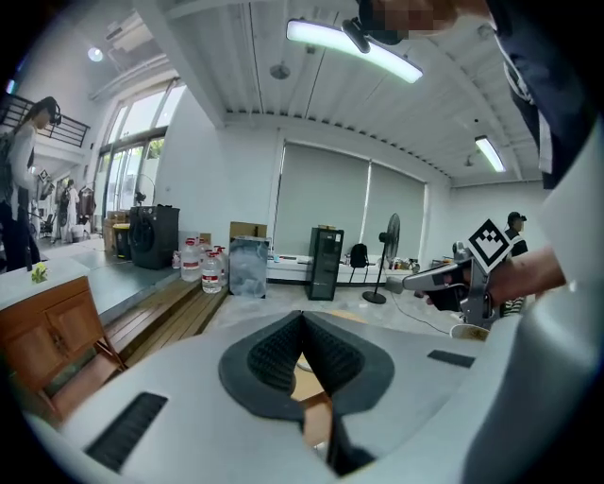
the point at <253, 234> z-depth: 2228 millimeters
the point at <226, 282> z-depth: 1895 millimeters
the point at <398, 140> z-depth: 2096 millimeters
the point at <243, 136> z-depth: 2087 millimeters
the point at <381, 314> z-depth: 1763 millimeters
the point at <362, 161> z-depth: 2617 millimeters
